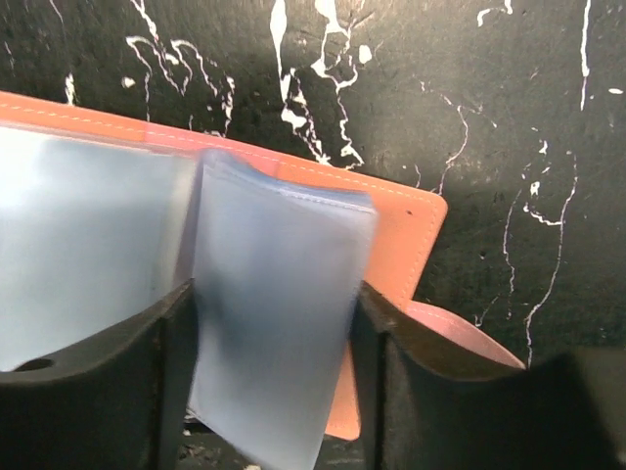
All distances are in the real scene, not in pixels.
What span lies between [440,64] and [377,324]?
0.082m

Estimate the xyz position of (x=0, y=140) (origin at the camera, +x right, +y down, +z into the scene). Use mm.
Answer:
(-97, -29, 127)

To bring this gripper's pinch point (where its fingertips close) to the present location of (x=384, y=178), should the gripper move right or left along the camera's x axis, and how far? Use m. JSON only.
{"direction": "right", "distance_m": 0.038}

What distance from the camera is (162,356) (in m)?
0.088

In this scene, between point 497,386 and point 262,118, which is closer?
point 497,386

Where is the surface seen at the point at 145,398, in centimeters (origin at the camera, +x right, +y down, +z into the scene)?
(-3.2, 3.1, 7.9)

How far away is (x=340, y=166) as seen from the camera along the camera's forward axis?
0.140 meters

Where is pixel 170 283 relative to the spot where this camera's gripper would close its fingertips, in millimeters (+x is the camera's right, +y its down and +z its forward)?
(-38, -1, 4)

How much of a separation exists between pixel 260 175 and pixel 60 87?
6.7cm

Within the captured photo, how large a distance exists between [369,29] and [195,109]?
0.057 metres

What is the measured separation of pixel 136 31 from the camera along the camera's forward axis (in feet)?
0.400

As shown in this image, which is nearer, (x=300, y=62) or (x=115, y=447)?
(x=115, y=447)

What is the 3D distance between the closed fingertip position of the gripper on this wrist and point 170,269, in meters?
0.038

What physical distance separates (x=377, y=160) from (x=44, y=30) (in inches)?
4.23

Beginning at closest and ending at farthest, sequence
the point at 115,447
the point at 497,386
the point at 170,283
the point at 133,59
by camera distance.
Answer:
the point at 497,386 → the point at 115,447 → the point at 133,59 → the point at 170,283

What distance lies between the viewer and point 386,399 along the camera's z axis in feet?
0.249

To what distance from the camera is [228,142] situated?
0.441 ft

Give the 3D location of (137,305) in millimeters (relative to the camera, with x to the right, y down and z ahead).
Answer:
(-66, 26, 155)

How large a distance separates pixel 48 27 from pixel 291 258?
98mm

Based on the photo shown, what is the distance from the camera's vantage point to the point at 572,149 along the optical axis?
142 mm

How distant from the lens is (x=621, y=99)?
13.6cm

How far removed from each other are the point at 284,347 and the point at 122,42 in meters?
0.105

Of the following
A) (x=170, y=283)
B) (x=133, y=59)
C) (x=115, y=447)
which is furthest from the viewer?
(x=170, y=283)

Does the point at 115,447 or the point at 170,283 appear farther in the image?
the point at 170,283

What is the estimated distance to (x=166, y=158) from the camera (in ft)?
0.441

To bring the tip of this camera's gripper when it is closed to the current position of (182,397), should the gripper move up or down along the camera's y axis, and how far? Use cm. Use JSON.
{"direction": "down", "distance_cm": 2.1}

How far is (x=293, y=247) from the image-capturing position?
4.98 inches
